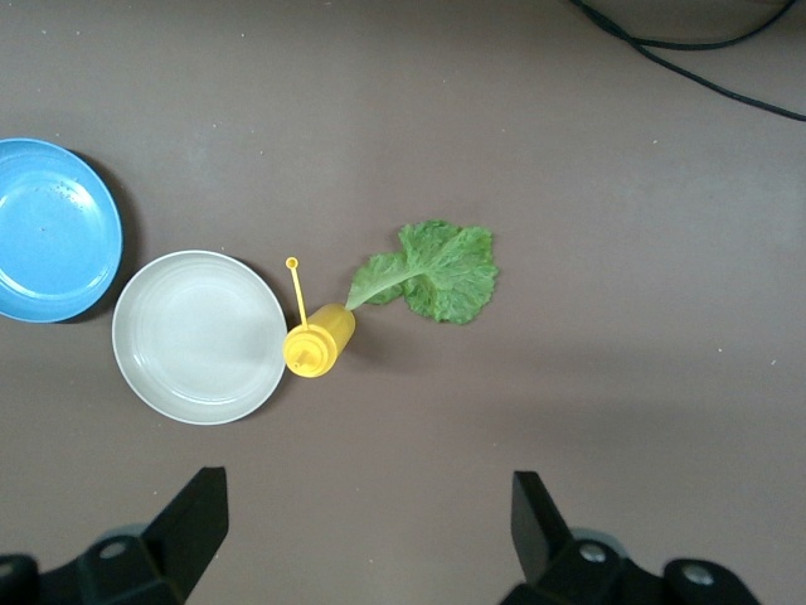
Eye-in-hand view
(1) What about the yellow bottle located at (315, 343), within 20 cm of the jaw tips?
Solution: no
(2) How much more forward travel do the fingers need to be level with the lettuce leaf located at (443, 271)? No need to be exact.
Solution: around 15 in
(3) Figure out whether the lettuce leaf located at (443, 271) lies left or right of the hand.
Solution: right
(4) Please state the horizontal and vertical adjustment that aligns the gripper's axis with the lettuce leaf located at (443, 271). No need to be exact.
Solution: 2 in to the right / 2 in up
